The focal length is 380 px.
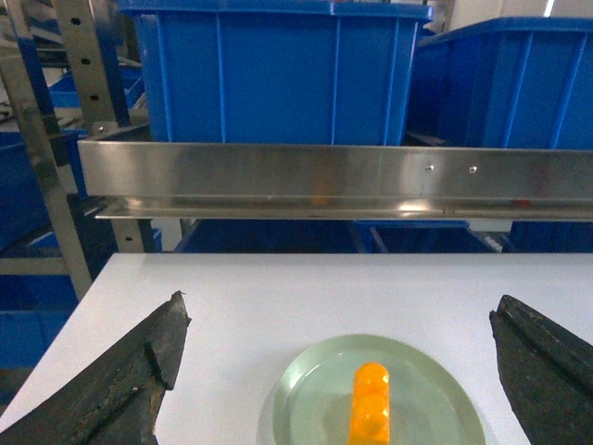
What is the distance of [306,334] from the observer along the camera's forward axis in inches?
17.16

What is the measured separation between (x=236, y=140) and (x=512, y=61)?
0.35 meters

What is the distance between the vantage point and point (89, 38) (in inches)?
19.98

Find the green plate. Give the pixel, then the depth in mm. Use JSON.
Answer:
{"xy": [306, 408], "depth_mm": 348}

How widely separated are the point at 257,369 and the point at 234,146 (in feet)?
0.86

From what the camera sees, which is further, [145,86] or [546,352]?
[145,86]

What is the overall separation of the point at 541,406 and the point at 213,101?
438mm

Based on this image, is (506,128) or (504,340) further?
(506,128)

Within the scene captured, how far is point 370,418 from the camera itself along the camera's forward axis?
0.952 ft

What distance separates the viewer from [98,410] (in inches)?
2.62

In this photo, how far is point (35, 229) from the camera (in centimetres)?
74.4

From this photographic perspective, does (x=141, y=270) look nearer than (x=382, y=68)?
No

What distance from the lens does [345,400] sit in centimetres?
35.8

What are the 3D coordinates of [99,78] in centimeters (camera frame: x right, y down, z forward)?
(-29.4, -21.8, 53.5)

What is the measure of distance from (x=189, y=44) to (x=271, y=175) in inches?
6.88

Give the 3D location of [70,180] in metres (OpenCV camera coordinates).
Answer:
(-0.366, -0.077, 0.585)

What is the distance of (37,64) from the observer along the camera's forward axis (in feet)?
1.65

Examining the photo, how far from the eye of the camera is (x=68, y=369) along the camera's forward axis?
1.255ft
